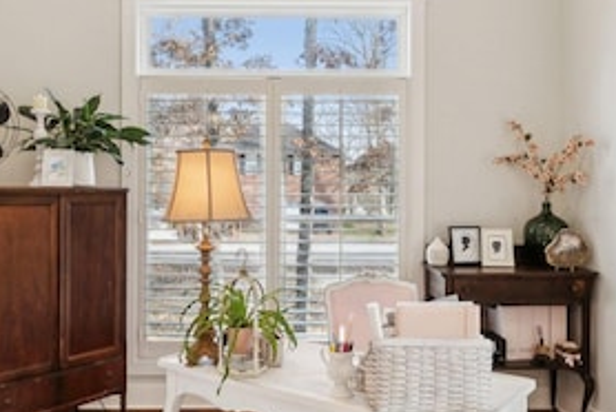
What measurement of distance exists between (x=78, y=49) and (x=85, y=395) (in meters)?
1.98

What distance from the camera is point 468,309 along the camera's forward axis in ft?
6.52

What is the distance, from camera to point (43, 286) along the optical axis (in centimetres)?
299

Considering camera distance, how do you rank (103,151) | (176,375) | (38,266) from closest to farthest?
(176,375), (38,266), (103,151)

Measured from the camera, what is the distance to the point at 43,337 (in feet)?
9.81

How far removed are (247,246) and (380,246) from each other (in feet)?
2.60

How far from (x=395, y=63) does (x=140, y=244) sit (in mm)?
1893

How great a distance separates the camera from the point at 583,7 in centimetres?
368

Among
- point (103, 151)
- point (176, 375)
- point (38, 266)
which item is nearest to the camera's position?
point (176, 375)

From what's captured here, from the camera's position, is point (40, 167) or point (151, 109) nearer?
point (40, 167)

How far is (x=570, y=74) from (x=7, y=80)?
327 cm

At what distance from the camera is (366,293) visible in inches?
110

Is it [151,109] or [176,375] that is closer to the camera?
[176,375]

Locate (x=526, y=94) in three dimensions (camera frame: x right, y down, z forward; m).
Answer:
(1.28, -0.66, 3.90)

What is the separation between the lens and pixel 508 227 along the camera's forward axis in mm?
3869

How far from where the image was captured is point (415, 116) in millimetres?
3871

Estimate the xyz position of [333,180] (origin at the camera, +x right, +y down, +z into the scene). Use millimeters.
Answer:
(144, -148, 3875)

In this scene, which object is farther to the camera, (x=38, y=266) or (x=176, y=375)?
(x=38, y=266)

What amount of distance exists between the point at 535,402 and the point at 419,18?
93.2 inches

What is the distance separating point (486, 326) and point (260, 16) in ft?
7.45

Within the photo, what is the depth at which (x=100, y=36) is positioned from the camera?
12.4ft

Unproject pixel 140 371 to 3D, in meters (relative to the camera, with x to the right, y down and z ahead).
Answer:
(-1.01, 0.99, 3.79)

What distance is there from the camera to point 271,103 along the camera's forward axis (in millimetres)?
3863
